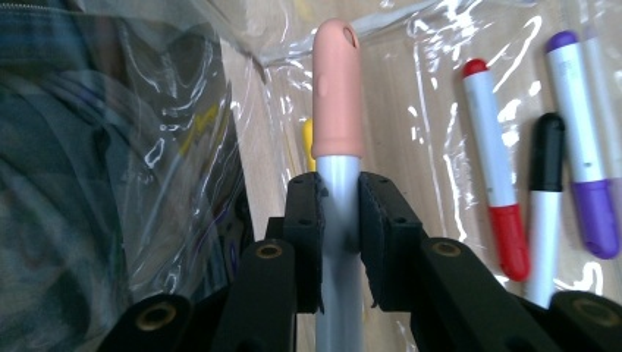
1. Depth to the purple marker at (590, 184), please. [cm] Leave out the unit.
18
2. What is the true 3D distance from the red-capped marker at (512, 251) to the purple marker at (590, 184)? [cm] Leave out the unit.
6
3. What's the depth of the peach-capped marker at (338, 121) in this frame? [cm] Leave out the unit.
11
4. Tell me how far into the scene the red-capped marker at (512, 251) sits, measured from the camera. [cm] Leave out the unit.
19
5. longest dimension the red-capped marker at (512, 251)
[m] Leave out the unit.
0.14
